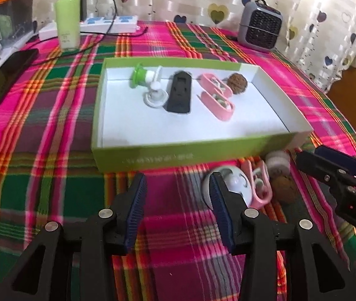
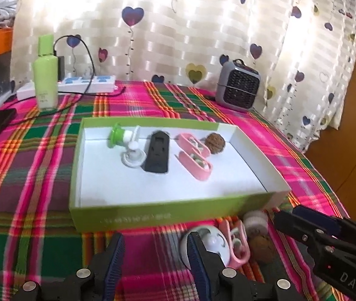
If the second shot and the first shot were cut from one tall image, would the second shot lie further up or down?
up
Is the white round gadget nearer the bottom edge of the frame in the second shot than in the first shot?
yes
